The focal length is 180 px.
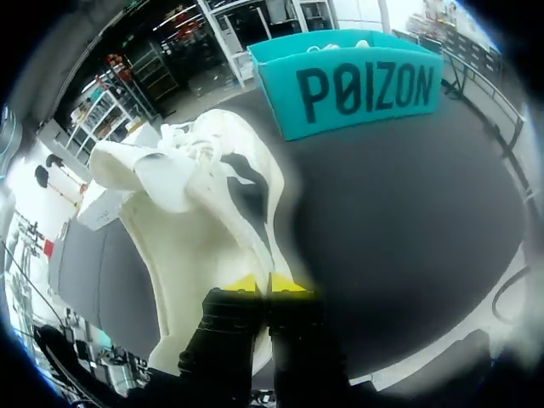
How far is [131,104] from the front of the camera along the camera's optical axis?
226.6 cm

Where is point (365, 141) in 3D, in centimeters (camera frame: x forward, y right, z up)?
(26.8, 17.4, 11.4)

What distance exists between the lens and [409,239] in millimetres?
176

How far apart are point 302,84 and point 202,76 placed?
4637 millimetres

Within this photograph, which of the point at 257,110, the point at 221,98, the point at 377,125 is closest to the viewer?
the point at 377,125

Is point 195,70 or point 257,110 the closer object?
point 257,110

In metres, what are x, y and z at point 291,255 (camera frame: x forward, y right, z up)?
(0.222, 0.033, -0.063)

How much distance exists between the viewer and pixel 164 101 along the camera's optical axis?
3771mm

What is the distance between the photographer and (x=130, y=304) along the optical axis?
26.4 centimetres

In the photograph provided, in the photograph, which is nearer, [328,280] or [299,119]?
[328,280]

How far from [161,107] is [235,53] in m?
2.805

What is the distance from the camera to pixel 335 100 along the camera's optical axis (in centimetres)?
24.8

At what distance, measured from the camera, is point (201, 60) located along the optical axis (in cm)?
307.8

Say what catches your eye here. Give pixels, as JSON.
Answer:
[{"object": "shoe", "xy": [200, 221]}]

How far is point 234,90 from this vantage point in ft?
7.862

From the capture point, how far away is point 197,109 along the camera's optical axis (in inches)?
98.95

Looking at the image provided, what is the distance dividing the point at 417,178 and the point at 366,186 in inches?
3.82

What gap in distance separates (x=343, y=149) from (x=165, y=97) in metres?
5.733
